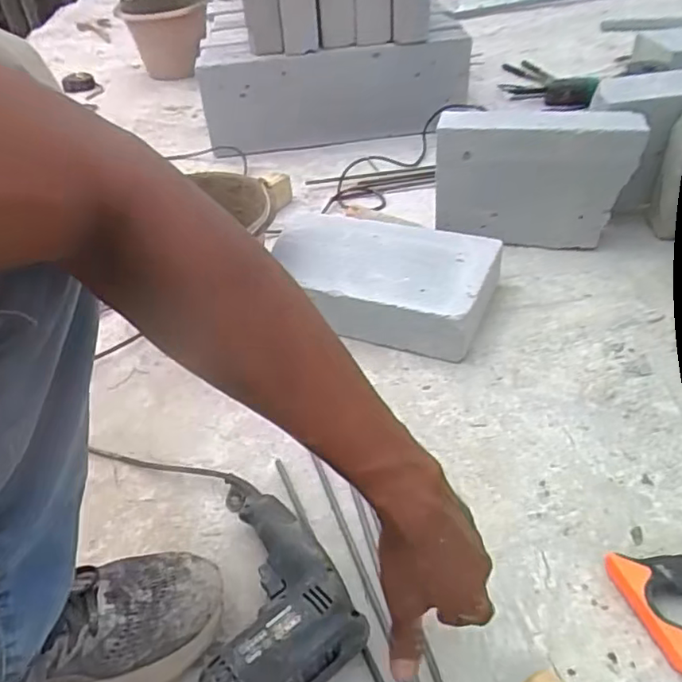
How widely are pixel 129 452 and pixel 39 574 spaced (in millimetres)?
271

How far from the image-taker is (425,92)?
1.253 m

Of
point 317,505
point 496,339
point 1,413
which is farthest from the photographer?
point 496,339

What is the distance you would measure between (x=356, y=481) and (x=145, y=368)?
0.544 meters

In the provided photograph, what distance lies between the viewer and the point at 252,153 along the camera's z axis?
4.286 feet

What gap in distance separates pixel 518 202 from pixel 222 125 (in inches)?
27.89

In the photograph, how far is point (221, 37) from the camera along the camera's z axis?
1.395 meters

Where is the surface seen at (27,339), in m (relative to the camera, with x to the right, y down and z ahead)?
(-0.164, -0.001, 0.310)

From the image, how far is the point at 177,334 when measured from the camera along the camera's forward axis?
314mm

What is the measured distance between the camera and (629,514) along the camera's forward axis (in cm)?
58.7

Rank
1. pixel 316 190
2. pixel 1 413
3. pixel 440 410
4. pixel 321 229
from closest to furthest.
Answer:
pixel 1 413
pixel 440 410
pixel 321 229
pixel 316 190

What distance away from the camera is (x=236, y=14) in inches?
58.98

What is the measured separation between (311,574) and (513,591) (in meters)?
0.186

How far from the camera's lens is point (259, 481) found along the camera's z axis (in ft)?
2.157

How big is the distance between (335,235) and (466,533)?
58.8 centimetres

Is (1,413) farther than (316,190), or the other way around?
(316,190)

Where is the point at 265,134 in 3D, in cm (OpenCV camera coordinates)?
(-16.4, -45.1, 129.2)

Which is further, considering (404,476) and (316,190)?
(316,190)

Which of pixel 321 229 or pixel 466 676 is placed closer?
pixel 466 676

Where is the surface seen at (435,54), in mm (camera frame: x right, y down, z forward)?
(196, -590, 1217)

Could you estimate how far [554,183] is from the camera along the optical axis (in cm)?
87.8

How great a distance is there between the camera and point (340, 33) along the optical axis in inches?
46.42

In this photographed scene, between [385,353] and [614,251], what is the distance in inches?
16.46
